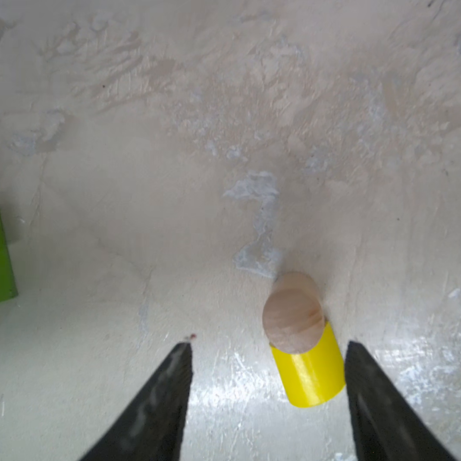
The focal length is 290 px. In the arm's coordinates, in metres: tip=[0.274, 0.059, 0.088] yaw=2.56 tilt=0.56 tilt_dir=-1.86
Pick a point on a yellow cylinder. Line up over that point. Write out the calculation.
Yellow cylinder: pixel (309, 369)
Spot straight below the gripper: (282, 319)
Error right in the image ≈ 0.012 m
Error up in the image ≈ -0.027 m
Image right, in the arm's axes = (cos(yaw), sin(yaw)) = (cos(2.56), sin(2.56)) = (-0.836, 0.549)
Image up, in the arm's axes = (-sin(yaw), cos(yaw)) = (-0.549, -0.836)
Move = error right · image right + error up · image up = 0.012 · (-0.836, 0.549) + (-0.027) · (-0.549, -0.836) = (0.005, 0.029) m
Target = tip + move = (0.274, 0.059) + (0.005, 0.029) = (0.279, 0.088) m
Length of the move = √(0.005² + 0.029²) = 0.029 m
Lined up before the move (within 0.02 m)? 0.029 ≥ 0.02, so no
